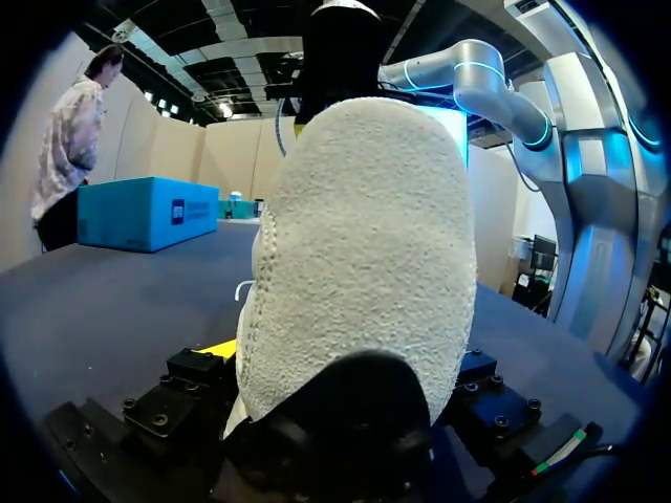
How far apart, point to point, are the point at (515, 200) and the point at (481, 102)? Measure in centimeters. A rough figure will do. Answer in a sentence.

A string stretched from the point at (515, 200) to the point at (481, 102) would measure 274 cm.

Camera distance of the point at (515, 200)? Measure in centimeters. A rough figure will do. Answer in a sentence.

Seen from the camera, the point at (515, 200) lies at a depth of 208 cm.

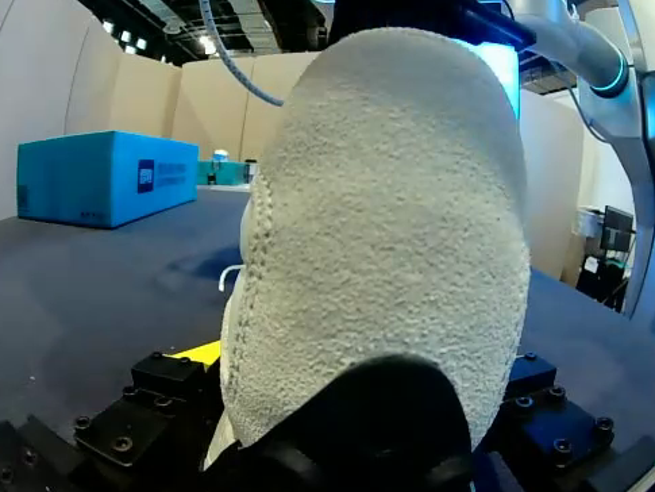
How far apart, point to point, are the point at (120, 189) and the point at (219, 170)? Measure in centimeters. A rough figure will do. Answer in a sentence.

A string stretched from the point at (120, 189) to the point at (219, 170) would measure 152 cm.

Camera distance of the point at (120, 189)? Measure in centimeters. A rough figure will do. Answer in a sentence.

Seen from the camera, the point at (120, 189) lies at a depth of 34 cm.

